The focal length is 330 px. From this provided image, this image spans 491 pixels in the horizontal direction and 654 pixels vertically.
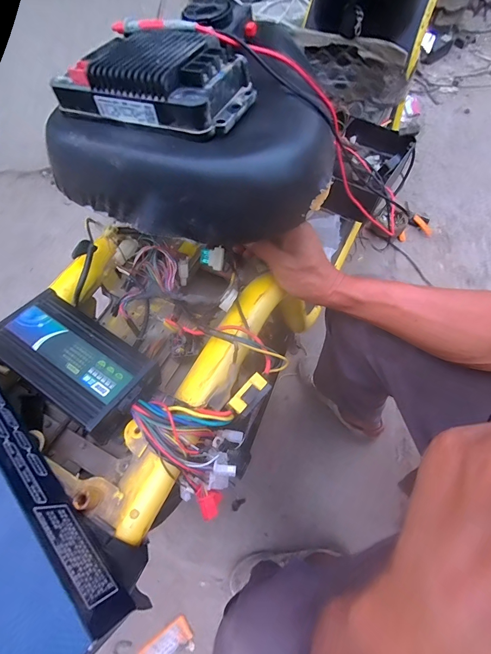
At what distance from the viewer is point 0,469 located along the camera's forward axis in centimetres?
22.4

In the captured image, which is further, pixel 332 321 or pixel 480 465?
pixel 332 321

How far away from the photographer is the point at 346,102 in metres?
0.76

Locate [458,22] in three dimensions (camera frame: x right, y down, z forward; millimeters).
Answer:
(955, -1370, 1469)

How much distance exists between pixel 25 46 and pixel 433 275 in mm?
1956

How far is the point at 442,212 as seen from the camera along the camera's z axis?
1.11 metres

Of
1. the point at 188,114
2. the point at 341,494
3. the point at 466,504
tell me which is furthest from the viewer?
the point at 341,494

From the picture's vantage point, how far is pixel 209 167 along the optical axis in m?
0.26

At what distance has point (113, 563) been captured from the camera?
246mm

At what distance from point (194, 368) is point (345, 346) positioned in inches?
9.50

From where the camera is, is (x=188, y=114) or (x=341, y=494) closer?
(x=188, y=114)

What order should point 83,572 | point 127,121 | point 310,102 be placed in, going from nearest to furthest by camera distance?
point 83,572 < point 127,121 < point 310,102

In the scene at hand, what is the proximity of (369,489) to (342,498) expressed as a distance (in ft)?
0.22

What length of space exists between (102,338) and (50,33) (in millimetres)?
1923

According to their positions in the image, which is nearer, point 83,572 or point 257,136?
point 83,572

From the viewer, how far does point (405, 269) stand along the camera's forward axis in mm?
1025

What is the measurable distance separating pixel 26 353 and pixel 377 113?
2.835 feet

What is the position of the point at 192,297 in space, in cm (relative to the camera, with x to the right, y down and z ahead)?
(-6.4, -3.5, 38.8)

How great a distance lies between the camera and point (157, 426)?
0.982 feet

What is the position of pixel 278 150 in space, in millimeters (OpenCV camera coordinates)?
(27, -148, 274)

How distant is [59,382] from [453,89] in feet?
5.88

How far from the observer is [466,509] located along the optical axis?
107mm

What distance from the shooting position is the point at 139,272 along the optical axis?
1.347ft
